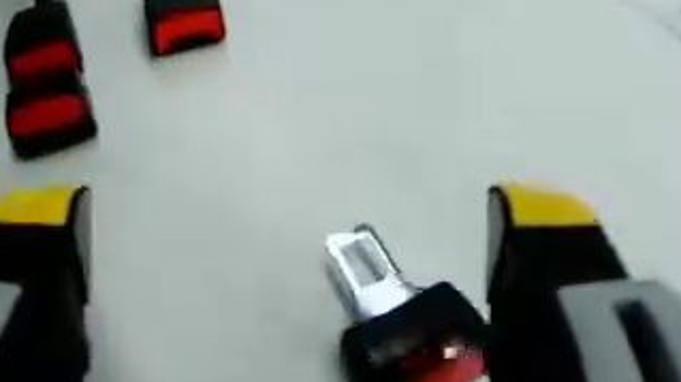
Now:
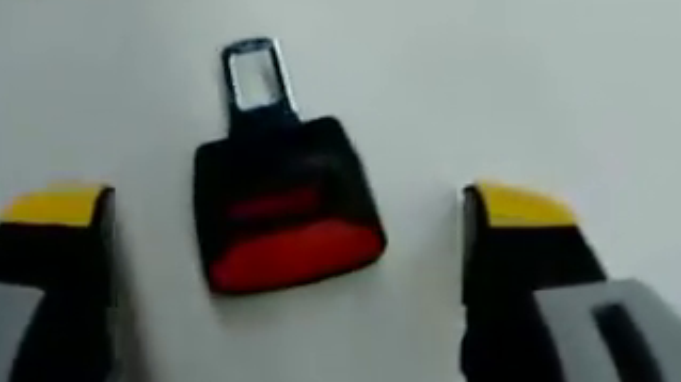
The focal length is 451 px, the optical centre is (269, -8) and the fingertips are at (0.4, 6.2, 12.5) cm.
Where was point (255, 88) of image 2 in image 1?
[362, 271]
